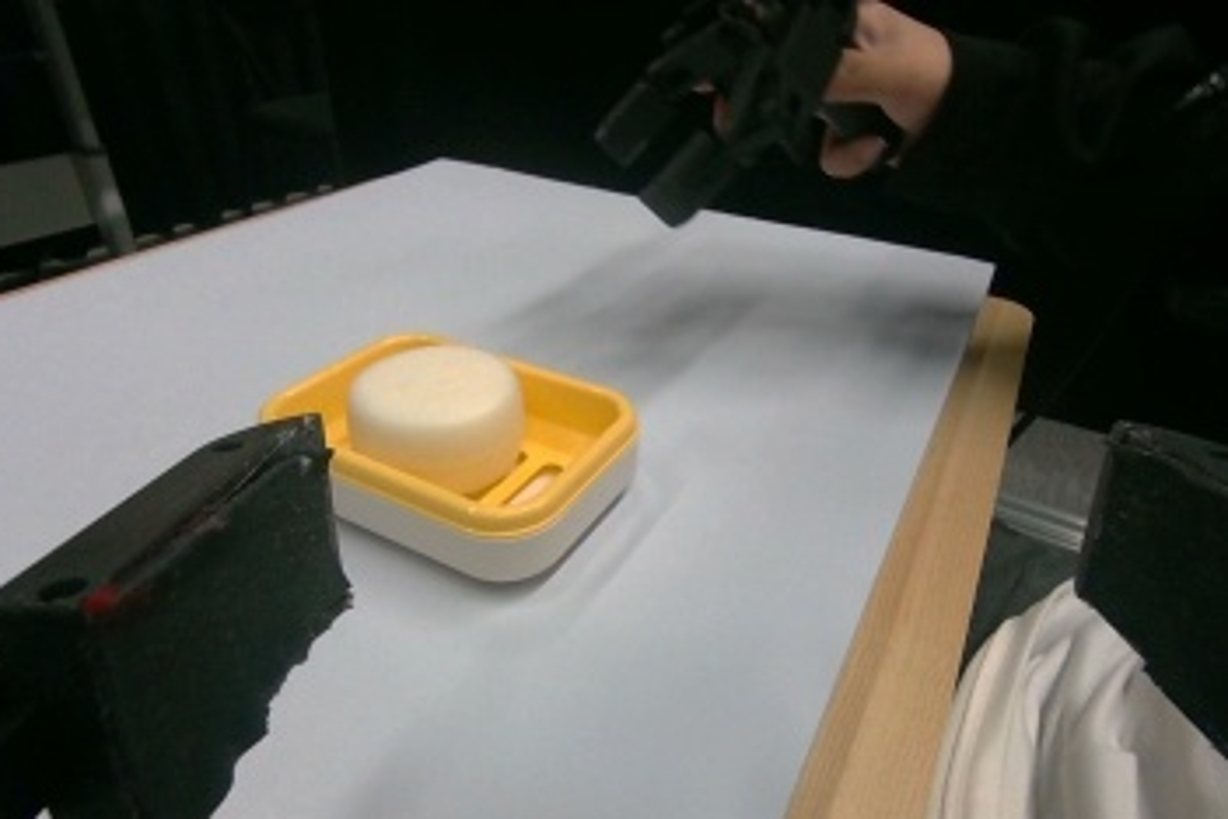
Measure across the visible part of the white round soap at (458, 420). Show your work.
True span ≈ 6.1 cm
Edge pixels: (351, 420), (523, 420)
Apparent span = 523 − 351 = 172 px
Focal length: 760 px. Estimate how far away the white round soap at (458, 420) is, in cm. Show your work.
Distance = focal length × true span / apparent span = 760 × 6.1 / 172 = 27.0 cm
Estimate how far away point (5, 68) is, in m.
1.649
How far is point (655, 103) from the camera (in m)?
0.401
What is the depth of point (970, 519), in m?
0.337
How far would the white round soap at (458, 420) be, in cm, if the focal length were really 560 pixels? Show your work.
Distance = focal length × true span / apparent span = 560 × 6.1 / 172 = 19.9 cm
